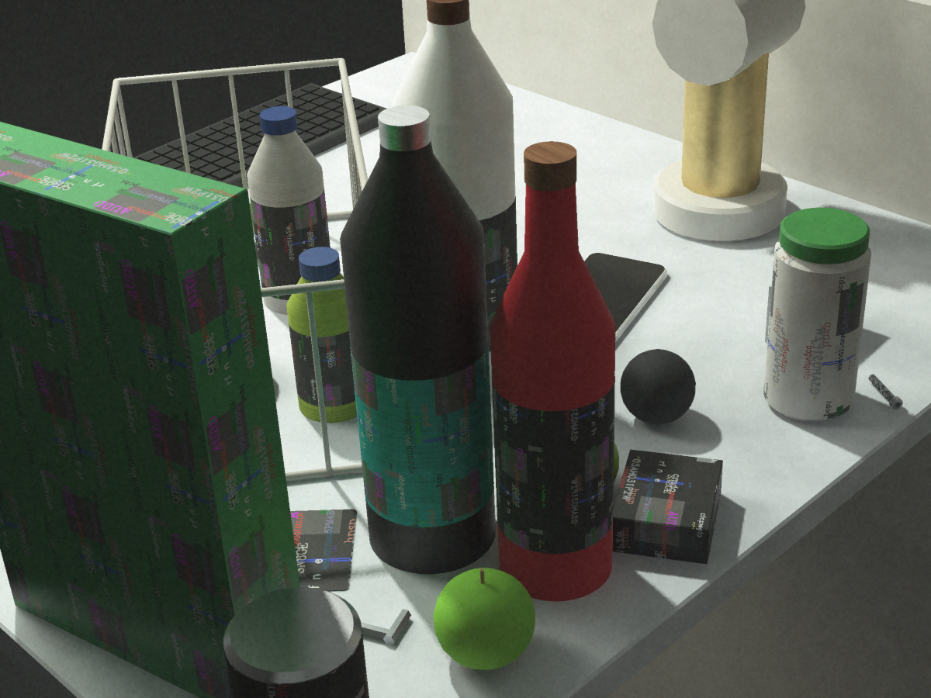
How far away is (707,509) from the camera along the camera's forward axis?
3.260ft

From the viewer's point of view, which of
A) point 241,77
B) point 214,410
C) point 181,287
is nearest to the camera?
point 181,287

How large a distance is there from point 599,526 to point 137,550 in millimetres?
288

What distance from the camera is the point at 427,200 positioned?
34.33 inches

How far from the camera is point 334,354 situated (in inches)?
44.06

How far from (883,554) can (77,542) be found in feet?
3.210

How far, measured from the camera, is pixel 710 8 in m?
1.266

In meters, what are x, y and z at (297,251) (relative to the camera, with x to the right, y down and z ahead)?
(-0.142, -0.082, 1.261)

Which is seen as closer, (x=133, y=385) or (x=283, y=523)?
(x=133, y=385)

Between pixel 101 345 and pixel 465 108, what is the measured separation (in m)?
0.364

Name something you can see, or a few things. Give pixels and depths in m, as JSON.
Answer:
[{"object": "bolt", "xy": [886, 392], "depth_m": 1.143}, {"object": "card", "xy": [324, 547], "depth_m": 1.022}]

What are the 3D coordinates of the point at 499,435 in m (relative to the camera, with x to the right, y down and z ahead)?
(0.021, 0.054, 0.925)

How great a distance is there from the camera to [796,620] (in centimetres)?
173.7

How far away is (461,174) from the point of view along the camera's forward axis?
42.08 inches

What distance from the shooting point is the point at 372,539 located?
1014 millimetres

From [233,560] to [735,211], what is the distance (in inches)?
27.14

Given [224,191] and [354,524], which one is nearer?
[224,191]

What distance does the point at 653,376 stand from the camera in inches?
43.20
